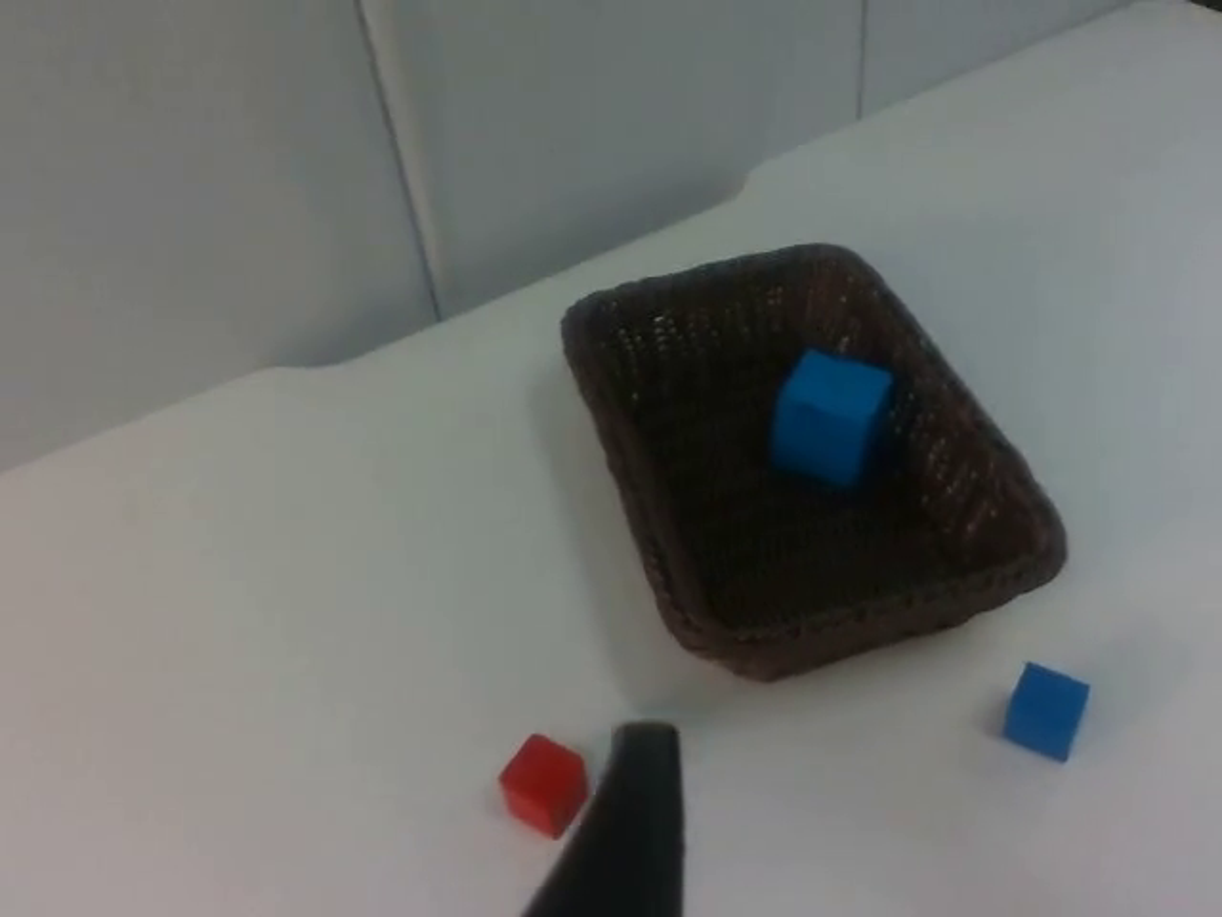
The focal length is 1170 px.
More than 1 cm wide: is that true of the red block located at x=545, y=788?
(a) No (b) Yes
(b)
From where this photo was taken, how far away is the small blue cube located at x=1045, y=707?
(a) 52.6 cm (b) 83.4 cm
(a)
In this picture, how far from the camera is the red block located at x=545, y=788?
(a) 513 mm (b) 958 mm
(a)
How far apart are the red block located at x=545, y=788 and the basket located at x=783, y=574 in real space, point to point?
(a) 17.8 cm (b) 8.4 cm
(a)
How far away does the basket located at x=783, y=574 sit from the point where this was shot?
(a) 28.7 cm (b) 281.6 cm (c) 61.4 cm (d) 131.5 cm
(c)
